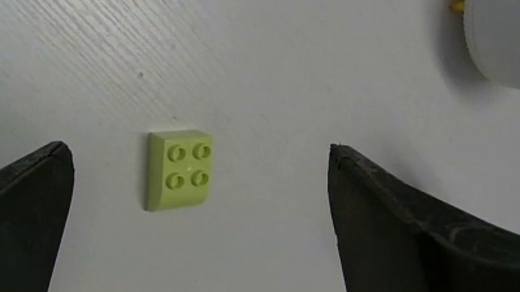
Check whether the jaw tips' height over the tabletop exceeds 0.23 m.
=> no
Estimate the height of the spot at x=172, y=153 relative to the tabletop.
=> 0.023 m
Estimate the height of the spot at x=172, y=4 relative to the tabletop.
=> 0.000 m
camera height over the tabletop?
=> 0.264 m
